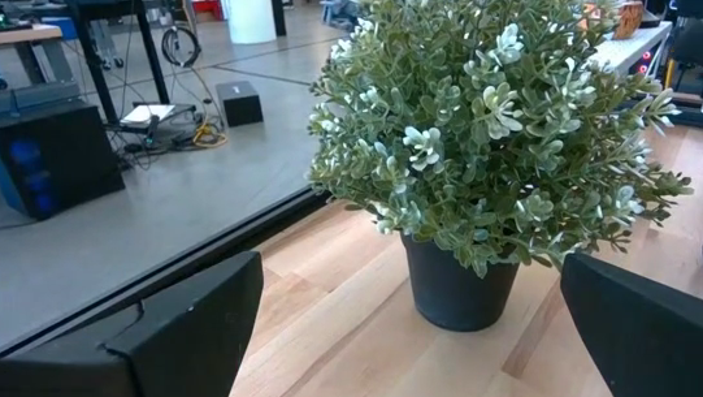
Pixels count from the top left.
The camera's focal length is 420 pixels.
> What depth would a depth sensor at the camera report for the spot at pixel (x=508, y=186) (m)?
I'd estimate 0.19 metres.
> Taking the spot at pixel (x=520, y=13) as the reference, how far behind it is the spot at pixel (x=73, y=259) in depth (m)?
1.91 metres.
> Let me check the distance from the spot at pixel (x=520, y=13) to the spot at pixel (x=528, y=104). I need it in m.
I'd say 0.05 metres.
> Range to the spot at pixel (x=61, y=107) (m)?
Roughly 2.52 metres from the viewpoint.
